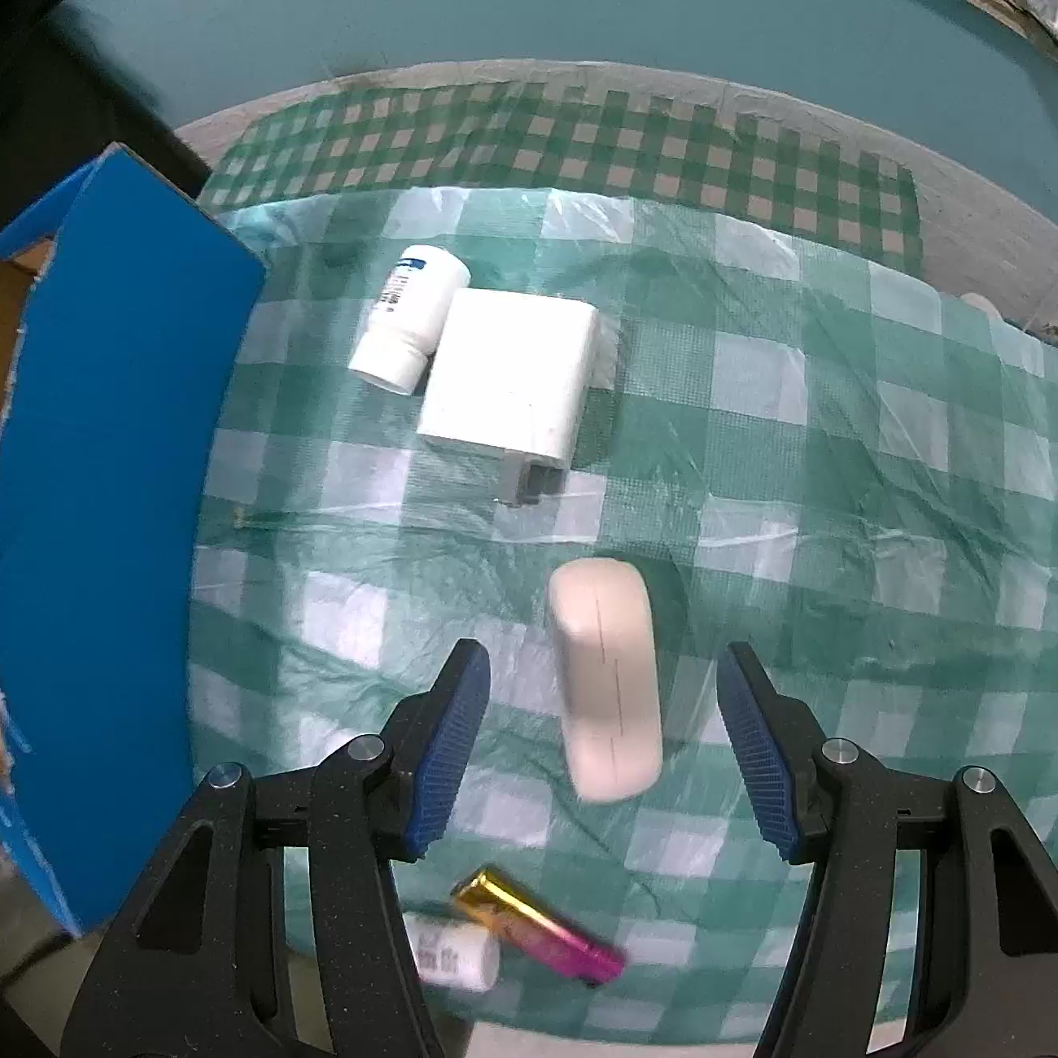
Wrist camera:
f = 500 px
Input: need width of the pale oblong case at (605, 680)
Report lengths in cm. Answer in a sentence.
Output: The true width of the pale oblong case at (605, 680) is 2.5 centimetres.
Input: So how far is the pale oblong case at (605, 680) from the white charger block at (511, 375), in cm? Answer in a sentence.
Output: The Euclidean distance from the pale oblong case at (605, 680) to the white charger block at (511, 375) measures 9.0 centimetres.
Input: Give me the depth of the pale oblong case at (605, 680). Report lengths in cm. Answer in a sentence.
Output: The pale oblong case at (605, 680) appears at a camera distance of 12.8 centimetres.
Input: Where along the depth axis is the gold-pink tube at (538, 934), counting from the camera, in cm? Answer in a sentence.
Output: From the lens, the gold-pink tube at (538, 934) is about 14.8 centimetres away.
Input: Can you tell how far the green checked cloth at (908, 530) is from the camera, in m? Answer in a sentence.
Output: Measured from the camera, the green checked cloth at (908, 530) is 0.160 metres away.
